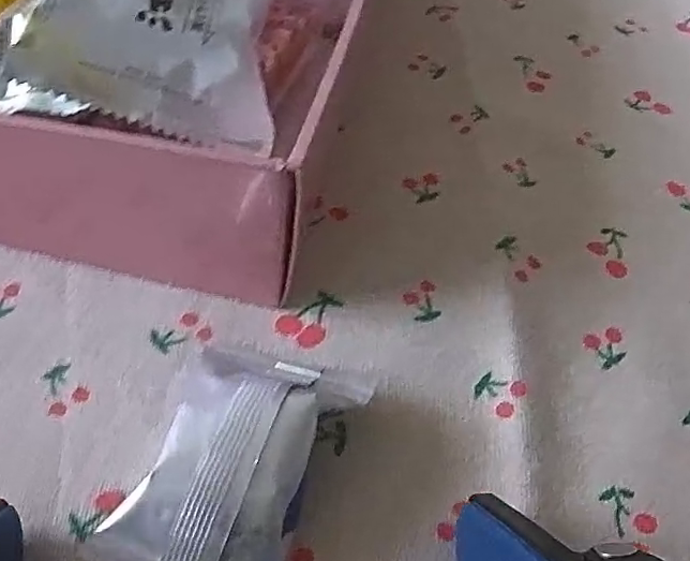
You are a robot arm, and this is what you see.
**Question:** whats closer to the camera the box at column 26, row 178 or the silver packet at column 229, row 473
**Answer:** The silver packet

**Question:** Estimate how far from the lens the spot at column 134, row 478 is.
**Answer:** 16 centimeters

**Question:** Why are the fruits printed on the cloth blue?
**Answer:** They're red, not blue.

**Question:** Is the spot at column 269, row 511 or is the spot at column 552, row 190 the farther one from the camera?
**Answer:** The spot at column 552, row 190

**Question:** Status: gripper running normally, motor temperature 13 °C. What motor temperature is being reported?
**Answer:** The reported motor temperature is 13 °C.

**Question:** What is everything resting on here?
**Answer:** A pale cloth with a cherry print.

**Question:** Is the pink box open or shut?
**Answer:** The pink box is open, with wrapped items showing inside.

